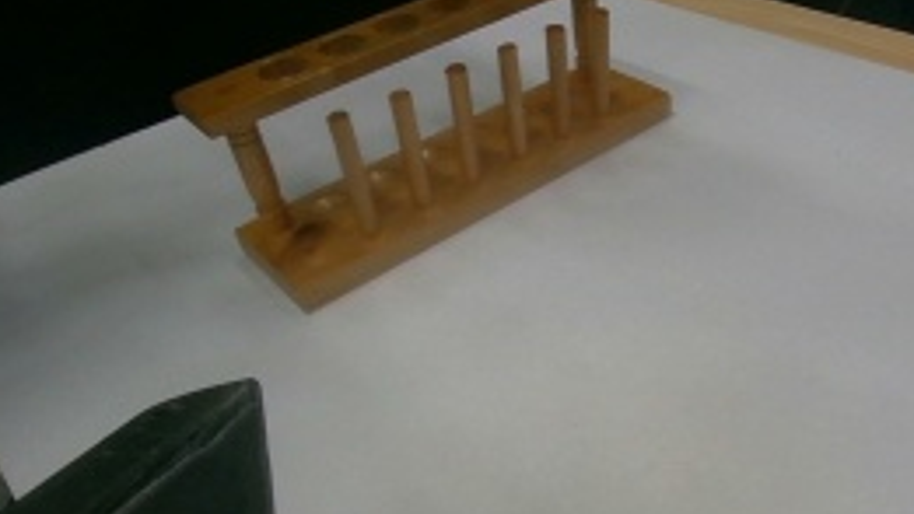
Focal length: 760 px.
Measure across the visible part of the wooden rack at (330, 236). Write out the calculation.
Real size ~ 20.6 cm
Opposite edges: (254, 197), (609, 29)
Apparent size = sqrt((609 - 254)**2 + (197 - 29)**2) = 393 px
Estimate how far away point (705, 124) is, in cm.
43.4
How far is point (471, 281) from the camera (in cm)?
34.9
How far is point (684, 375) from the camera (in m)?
0.298
